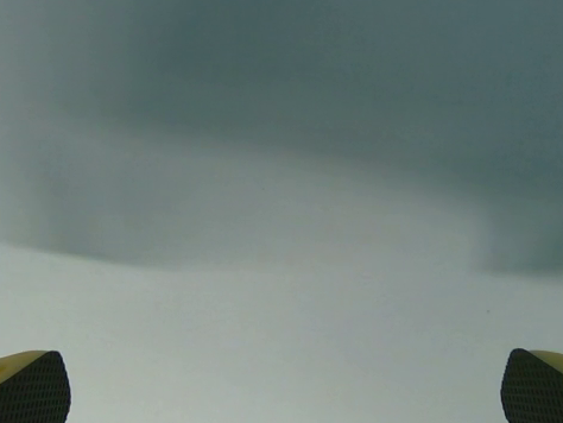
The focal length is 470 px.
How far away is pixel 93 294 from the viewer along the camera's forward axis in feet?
0.39

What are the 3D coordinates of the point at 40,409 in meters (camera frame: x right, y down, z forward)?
(-0.044, 0.036, 0.085)

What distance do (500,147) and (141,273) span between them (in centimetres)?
8.9

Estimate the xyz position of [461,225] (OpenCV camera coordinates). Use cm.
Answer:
(4.2, 0.3, 10.8)

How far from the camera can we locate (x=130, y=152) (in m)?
0.10

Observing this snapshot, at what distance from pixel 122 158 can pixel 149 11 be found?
0.107 ft

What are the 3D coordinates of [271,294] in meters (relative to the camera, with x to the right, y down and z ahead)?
(-0.003, 0.021, 0.117)

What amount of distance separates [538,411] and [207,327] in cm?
7.6

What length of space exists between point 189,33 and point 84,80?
25 millimetres

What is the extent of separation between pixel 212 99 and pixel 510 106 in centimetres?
6.3

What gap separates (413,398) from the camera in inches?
5.05

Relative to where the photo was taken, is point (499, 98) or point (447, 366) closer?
point (499, 98)

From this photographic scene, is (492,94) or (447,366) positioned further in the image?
(447,366)

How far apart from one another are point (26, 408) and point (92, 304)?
1.64 inches

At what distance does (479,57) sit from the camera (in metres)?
0.09

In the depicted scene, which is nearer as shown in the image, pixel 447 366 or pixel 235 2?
pixel 235 2

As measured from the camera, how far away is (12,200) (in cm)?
11.1

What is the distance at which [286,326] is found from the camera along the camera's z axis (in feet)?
0.40

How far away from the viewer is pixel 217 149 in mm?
104

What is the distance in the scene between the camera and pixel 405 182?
105 millimetres

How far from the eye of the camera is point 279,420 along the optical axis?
133mm
